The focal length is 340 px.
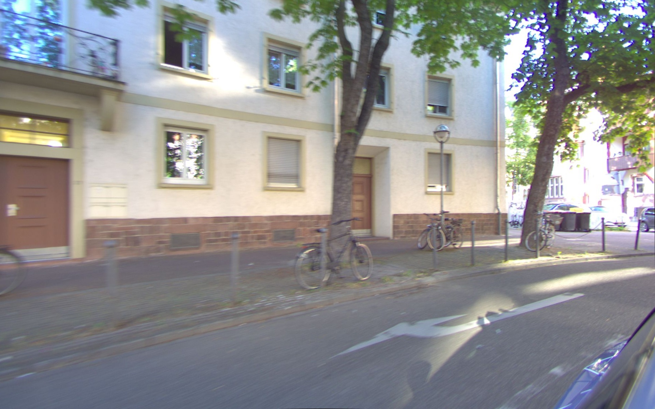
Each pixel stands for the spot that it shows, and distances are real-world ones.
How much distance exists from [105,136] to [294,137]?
521cm

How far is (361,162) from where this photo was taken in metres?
14.3

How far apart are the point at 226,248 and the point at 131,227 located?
2.51 m

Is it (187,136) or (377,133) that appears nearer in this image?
(187,136)

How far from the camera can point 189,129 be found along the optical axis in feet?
31.0

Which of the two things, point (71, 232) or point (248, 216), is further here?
point (248, 216)

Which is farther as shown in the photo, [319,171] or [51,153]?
[319,171]

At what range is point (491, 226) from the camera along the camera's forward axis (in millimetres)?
14488

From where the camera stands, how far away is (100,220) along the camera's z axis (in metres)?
8.01

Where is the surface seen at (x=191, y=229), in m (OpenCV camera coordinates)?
(-3.59, 0.76, 9.24)

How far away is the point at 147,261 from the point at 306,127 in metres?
6.17

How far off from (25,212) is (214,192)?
412 centimetres

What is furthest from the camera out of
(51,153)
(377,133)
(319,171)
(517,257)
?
(377,133)

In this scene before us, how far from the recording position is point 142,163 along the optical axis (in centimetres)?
863

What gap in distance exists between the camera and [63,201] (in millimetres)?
7850

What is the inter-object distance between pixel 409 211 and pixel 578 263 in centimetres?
583

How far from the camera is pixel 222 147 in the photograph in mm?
9862

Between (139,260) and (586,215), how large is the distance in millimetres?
20886

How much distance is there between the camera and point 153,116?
8804 millimetres

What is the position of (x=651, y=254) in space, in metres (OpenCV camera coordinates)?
(9.56, 1.51, 9.86)

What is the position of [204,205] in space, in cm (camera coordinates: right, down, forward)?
(-333, 14, 954)

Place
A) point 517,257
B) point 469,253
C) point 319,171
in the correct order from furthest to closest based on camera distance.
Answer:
point 319,171 > point 469,253 > point 517,257

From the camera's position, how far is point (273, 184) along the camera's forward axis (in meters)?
10.9
